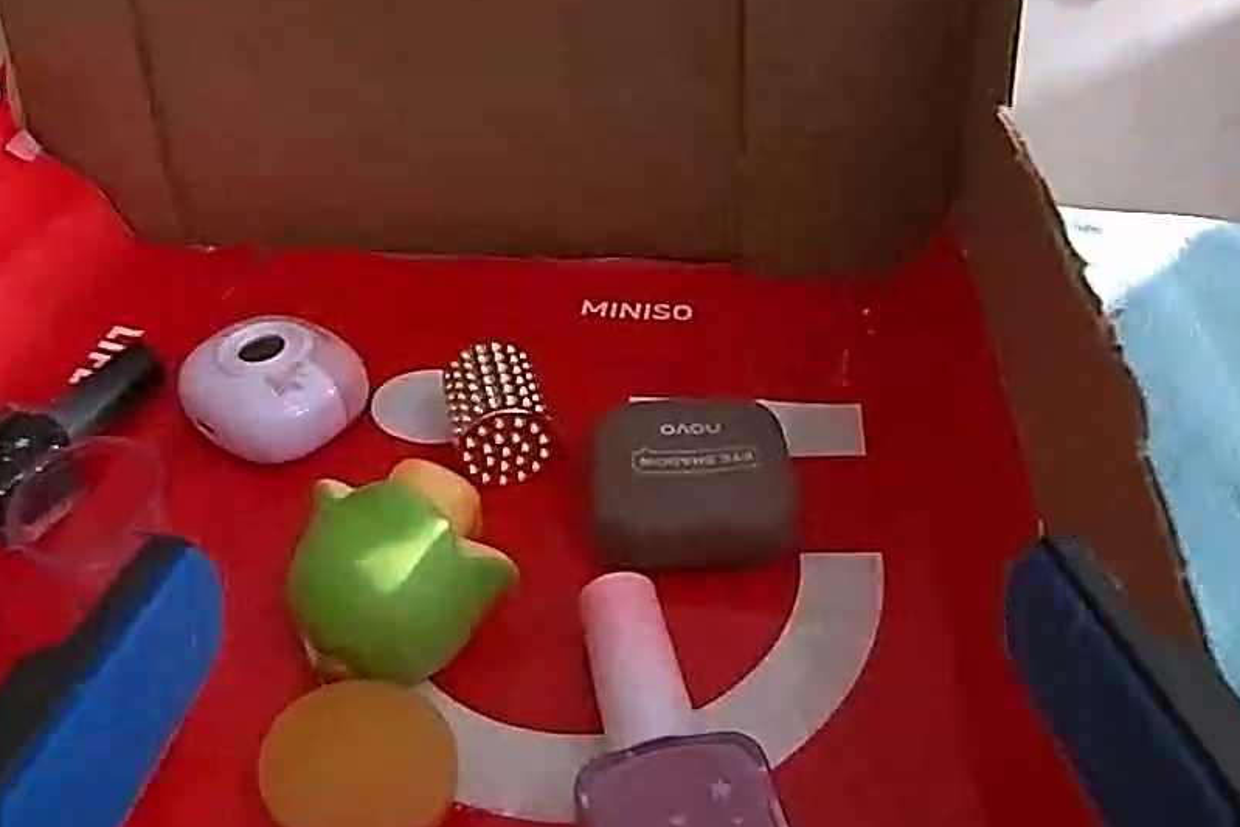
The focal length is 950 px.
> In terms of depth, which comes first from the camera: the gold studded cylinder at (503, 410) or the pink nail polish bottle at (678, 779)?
the pink nail polish bottle
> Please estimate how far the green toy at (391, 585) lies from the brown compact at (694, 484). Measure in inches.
2.9 inches
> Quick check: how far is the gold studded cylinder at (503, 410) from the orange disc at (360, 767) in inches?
4.0 inches
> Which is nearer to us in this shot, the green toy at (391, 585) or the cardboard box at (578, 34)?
the green toy
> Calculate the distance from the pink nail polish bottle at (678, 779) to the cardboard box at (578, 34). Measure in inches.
8.2 inches
